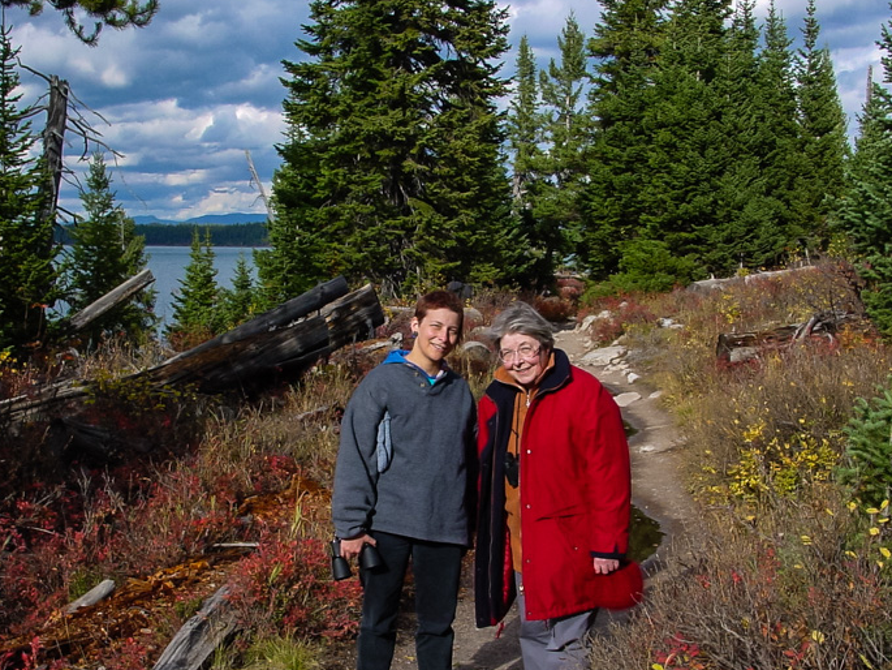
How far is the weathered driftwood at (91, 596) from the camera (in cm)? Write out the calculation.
Endpoints: (68, 613), (114, 581)
Real size ≈ 34.7 cm
Apparent size = √((114 − 68)² + (613 − 581)²) = 56 px
Focal length ≈ 870 px
Distance = focal length × real size ÷ apparent size = 870 × 34.7 ÷ 56 = 539.1 cm
